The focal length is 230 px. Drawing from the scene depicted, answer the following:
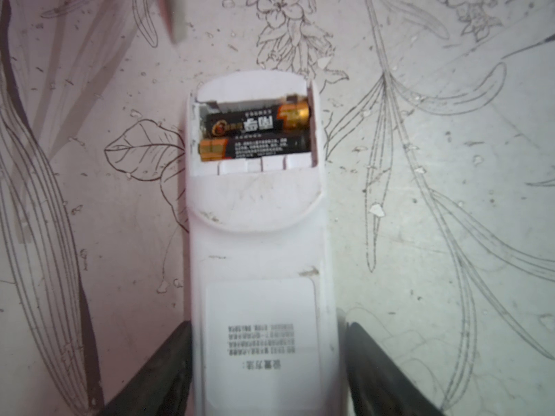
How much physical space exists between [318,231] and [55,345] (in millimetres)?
131

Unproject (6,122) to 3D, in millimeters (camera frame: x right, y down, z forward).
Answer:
(-145, -43, 118)

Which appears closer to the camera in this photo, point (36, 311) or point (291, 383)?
point (291, 383)

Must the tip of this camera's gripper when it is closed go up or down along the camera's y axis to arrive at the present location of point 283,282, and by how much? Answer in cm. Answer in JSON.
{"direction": "up", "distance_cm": 2.4}

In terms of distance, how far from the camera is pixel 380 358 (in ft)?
0.245

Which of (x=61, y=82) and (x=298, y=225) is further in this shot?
(x=61, y=82)

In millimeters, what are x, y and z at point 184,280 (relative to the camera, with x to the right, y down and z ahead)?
(-42, 31, 105)

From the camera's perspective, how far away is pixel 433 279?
10.0 centimetres

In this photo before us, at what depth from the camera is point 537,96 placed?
0.342ft

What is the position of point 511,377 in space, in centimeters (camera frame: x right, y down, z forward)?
(9.0, 6.1, 9.5)

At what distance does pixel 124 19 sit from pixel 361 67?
0.412 feet

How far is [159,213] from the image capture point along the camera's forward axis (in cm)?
10.9

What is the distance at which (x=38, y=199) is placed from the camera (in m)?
0.113

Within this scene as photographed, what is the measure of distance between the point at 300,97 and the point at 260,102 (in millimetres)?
16

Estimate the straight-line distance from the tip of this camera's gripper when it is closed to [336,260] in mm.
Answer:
41

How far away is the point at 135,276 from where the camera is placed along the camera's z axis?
107 mm

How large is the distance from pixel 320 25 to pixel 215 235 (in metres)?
0.106

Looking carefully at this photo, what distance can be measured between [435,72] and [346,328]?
0.371ft

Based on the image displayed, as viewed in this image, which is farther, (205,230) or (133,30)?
(133,30)

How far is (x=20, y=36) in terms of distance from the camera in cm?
12.3

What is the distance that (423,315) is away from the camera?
0.324ft

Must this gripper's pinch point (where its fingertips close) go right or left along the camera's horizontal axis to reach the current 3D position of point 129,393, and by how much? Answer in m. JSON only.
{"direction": "left", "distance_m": 0.035}

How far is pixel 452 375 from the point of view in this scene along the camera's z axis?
0.096 meters

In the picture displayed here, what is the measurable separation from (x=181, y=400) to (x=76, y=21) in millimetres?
181

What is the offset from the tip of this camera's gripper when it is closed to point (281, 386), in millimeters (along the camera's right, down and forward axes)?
(6, 10, -11)
